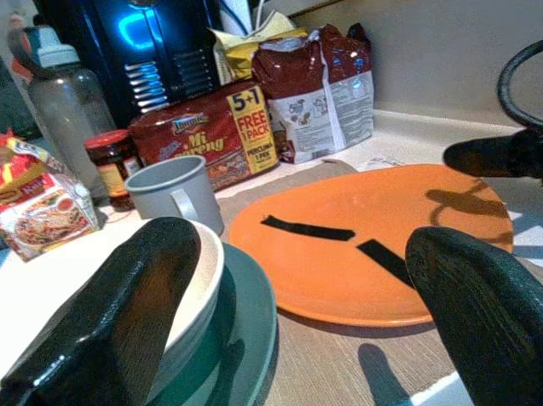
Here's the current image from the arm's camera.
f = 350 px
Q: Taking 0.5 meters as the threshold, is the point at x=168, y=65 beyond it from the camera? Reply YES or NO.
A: YES
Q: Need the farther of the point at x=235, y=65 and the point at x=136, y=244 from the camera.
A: The point at x=235, y=65
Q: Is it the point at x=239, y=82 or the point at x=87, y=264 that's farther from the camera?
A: The point at x=239, y=82
